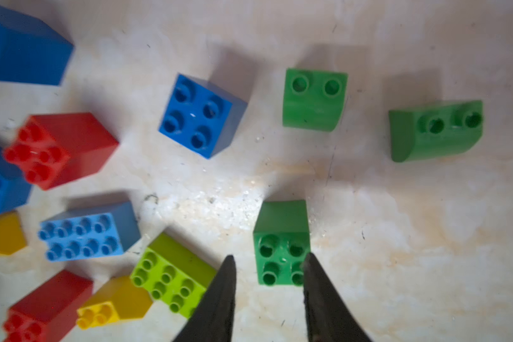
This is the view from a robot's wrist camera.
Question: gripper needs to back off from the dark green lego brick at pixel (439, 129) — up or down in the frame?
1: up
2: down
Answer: 2: down

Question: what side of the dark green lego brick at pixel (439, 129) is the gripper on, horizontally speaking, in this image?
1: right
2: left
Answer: 2: left

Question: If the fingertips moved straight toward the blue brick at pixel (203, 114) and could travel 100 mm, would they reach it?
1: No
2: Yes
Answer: 2: Yes

